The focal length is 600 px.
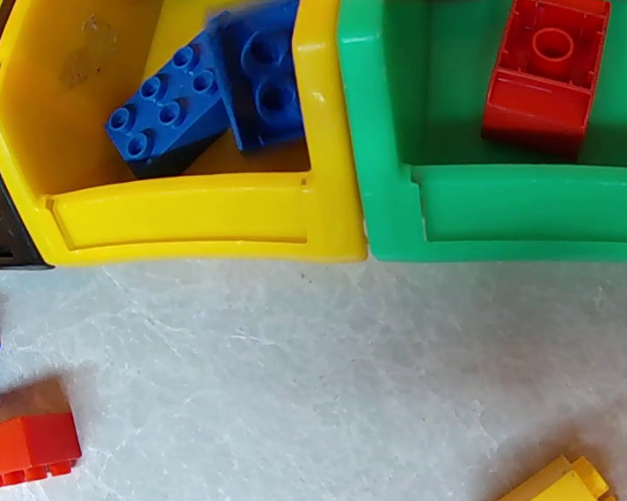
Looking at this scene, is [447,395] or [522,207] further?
[447,395]

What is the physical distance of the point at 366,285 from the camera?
19.4 cm

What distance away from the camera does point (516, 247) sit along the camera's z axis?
149mm

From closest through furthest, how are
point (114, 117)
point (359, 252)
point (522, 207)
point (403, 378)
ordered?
point (522, 207), point (359, 252), point (403, 378), point (114, 117)

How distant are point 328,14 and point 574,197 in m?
0.075

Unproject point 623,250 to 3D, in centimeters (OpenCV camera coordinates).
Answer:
(8.1, -0.1, 14.0)

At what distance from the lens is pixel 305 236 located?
0.544 feet

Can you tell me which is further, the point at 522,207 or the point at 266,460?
the point at 266,460

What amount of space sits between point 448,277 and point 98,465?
0.504ft

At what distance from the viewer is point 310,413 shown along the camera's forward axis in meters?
0.191

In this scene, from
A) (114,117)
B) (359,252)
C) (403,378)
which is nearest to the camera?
(359,252)

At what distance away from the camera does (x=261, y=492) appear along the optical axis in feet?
0.626

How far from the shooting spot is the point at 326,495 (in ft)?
0.603

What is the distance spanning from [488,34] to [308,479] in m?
0.167

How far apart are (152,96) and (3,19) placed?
0.068 metres

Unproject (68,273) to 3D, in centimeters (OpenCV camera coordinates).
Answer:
(-10.5, 0.8, 23.5)

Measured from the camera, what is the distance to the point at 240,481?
7.64 inches

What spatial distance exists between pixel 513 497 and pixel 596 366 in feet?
0.158

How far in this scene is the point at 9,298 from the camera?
0.246 metres

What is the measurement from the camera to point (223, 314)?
0.681 ft

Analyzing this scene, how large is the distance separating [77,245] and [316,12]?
0.115 metres

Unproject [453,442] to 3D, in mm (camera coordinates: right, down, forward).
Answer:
(43, 60, 175)
